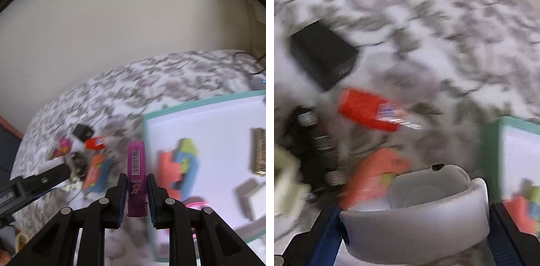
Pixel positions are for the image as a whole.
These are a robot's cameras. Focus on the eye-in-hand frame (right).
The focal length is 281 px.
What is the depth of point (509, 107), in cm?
30.6
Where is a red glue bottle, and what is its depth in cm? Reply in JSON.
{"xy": [368, 109], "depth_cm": 21.5}
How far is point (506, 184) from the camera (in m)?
0.262
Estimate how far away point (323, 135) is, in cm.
18.3
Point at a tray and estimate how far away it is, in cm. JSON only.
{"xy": [491, 170], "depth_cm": 24.4}
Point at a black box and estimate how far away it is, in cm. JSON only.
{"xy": [322, 53], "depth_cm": 20.5}
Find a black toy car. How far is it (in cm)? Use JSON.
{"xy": [318, 147], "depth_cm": 17.5}
